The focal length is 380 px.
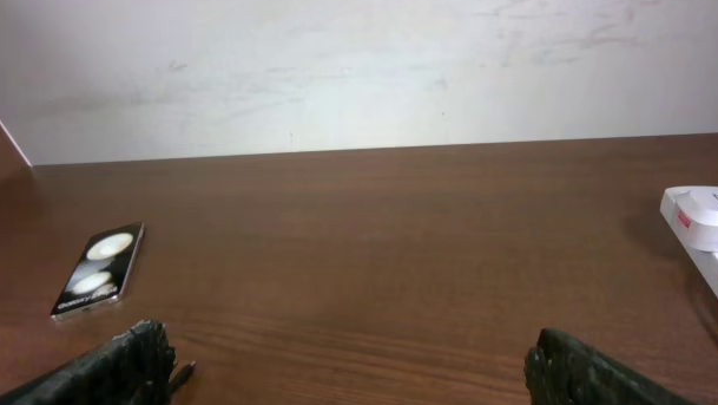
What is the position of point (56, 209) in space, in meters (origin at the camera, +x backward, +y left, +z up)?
(-0.648, 0.524, -0.012)

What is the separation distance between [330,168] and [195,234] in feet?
0.739

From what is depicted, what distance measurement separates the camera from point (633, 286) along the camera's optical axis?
31.1 cm

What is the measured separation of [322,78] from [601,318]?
49.3cm

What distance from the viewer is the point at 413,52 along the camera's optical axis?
0.556 m

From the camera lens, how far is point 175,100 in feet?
2.310

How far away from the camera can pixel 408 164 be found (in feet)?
1.886

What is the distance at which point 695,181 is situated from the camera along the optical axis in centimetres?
42.7

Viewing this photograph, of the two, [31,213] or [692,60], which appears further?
[31,213]

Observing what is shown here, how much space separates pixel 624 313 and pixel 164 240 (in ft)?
1.646

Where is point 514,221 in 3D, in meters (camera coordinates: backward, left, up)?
(-0.413, -0.167, -0.020)

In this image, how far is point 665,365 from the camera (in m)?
0.251

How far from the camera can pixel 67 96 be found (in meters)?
0.764

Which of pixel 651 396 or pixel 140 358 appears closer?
pixel 651 396

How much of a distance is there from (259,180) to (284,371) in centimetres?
37.5

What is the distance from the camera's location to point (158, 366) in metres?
0.089

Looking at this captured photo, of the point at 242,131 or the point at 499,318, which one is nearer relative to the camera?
the point at 499,318

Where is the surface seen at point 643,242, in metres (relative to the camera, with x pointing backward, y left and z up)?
(-0.353, -0.262, -0.037)

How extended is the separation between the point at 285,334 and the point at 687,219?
341 mm

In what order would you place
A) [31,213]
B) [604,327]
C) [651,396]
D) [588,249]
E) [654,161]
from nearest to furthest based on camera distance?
[651,396]
[604,327]
[588,249]
[654,161]
[31,213]

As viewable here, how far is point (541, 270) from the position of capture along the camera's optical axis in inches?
13.51

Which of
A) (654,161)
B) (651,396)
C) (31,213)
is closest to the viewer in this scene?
(651,396)

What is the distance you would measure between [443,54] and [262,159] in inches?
13.96
